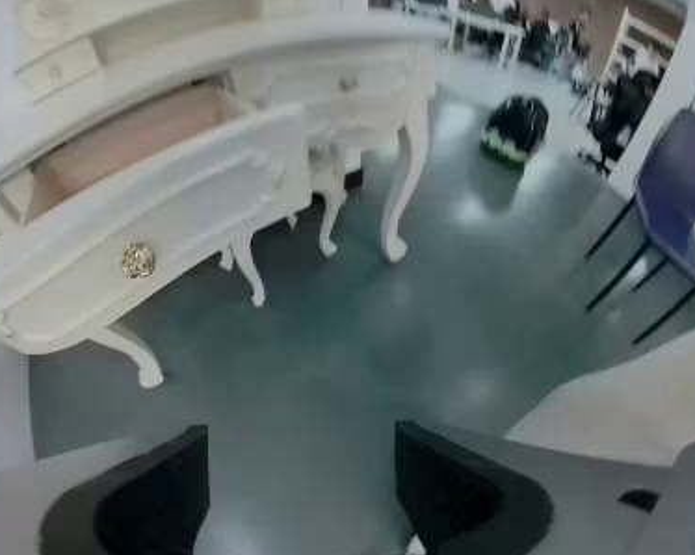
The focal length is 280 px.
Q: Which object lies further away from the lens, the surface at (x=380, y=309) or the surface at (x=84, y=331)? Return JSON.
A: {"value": "surface at (x=380, y=309)"}
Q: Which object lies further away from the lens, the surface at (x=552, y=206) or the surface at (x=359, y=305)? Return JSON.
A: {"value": "surface at (x=552, y=206)"}
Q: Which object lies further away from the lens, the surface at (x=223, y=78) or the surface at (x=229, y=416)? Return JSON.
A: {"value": "surface at (x=229, y=416)"}
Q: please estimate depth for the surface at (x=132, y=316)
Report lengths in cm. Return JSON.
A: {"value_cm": 84}
